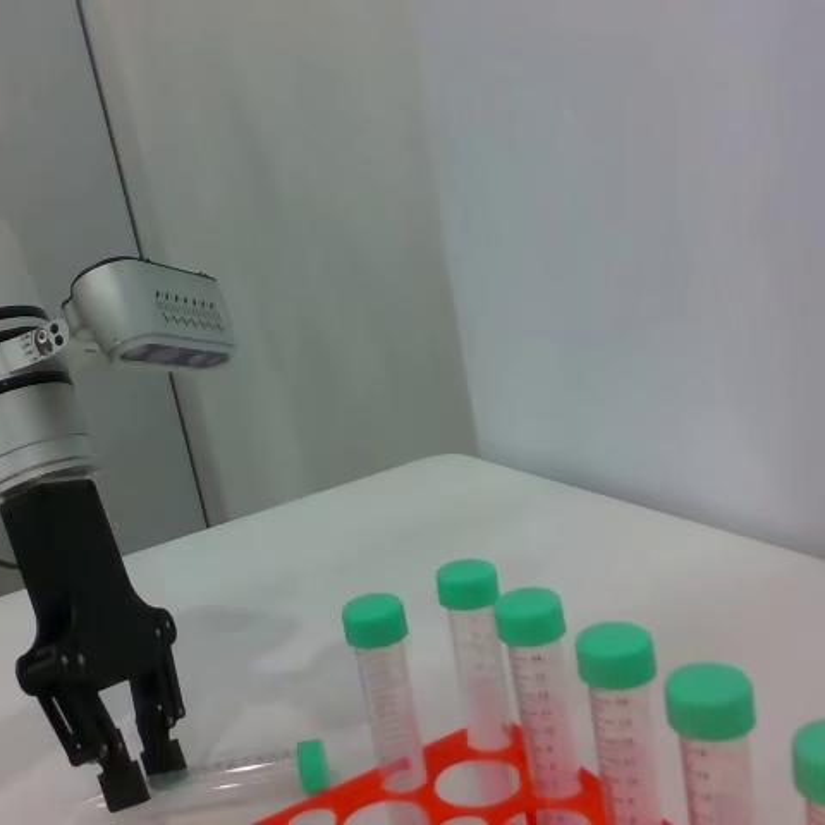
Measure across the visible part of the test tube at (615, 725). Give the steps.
Actual span ~ 1.5 cm
Endpoints: (593, 728), (653, 721)
Span in the image = sqrt((653 - 593)**2 + (728 - 721)**2) = 60 px
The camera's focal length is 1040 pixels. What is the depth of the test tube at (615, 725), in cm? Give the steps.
Depth = focal length * actual span / span in the image = 1040 * 1.5 / 60 = 26.0 cm
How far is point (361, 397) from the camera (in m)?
1.282
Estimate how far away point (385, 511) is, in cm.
83.8
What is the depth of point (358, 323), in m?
1.244
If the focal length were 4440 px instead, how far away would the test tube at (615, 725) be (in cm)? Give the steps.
Depth = focal length * actual span / span in the image = 4440 * 1.5 / 60 = 111.0 cm
